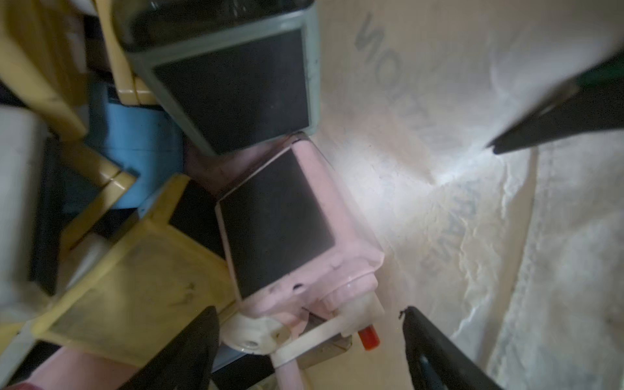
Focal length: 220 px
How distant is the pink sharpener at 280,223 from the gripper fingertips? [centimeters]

Close to 4.3 centimeters.

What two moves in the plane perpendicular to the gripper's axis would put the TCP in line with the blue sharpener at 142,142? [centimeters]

Move the gripper 8.7 centimeters left and 6.0 centimeters up.

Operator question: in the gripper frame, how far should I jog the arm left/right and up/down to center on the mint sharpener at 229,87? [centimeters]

Aligning the claw with the mint sharpener at 229,87 in the tool frame takes 3.0 centimeters left and 8.5 centimeters up.

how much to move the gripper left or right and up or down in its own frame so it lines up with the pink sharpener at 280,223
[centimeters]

To line the gripper up with the pink sharpener at 280,223 in its own frame, it should move 1.3 centimeters left and 4.0 centimeters up.

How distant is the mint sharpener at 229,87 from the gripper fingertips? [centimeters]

Close to 9.3 centimeters.

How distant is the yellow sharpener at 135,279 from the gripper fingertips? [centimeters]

Close to 7.2 centimeters.

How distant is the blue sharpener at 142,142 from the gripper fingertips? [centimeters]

Close to 11.6 centimeters.

